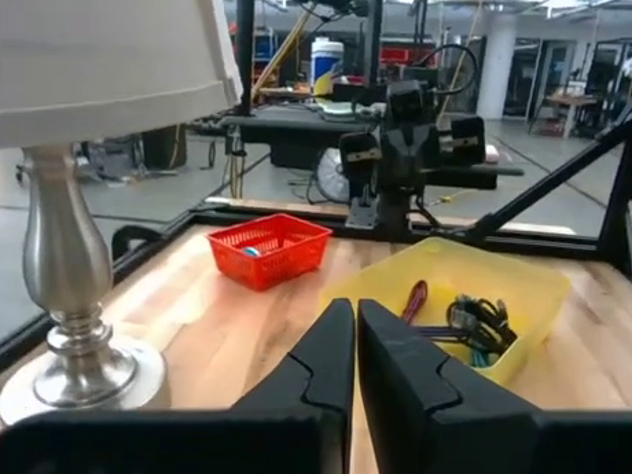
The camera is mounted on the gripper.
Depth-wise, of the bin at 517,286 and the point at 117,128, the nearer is the point at 117,128.
